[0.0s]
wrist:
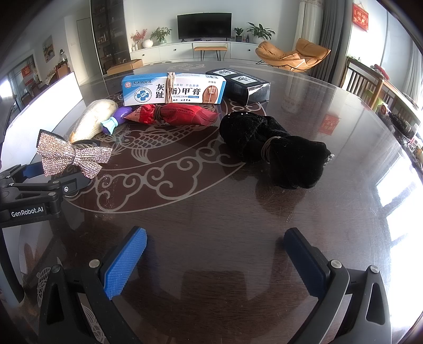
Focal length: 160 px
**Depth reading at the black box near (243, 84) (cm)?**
20.9 centimeters

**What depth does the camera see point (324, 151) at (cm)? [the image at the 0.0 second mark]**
10.1 centimeters

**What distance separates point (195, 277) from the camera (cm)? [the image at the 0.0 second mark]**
9.7 centimeters

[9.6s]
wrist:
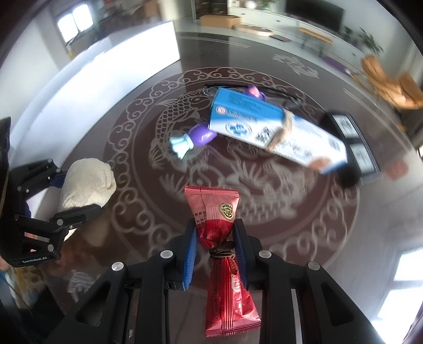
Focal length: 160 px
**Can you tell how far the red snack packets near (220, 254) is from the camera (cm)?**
11.0 centimeters

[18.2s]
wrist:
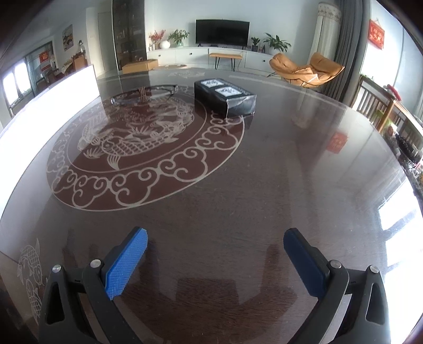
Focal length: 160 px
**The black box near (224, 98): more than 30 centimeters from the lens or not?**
no

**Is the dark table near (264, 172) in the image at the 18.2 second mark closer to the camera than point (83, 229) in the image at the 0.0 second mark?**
no

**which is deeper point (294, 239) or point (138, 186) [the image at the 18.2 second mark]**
point (138, 186)

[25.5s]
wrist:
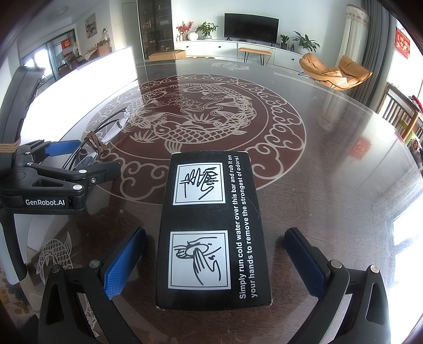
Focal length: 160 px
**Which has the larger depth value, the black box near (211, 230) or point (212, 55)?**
point (212, 55)

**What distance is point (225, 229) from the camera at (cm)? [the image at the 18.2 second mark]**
12.7 centimeters

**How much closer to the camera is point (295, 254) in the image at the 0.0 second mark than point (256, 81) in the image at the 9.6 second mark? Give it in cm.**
16.0 centimeters

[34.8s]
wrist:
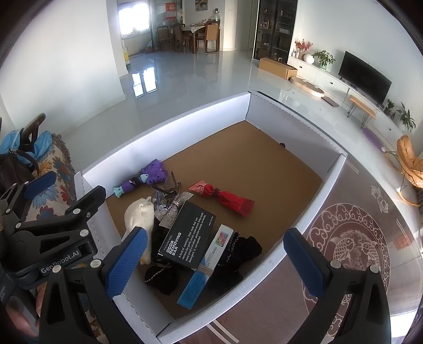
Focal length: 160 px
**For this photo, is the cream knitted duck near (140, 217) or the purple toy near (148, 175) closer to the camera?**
the cream knitted duck

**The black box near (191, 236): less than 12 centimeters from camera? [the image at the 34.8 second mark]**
no

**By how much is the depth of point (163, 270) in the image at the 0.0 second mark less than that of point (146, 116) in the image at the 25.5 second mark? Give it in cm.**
11.2 centimeters

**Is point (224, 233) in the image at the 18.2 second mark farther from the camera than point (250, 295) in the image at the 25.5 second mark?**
yes

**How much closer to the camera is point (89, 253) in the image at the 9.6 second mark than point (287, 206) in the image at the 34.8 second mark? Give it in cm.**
16.9 centimeters

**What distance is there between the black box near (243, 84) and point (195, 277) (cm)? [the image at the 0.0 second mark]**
24.4 centimeters

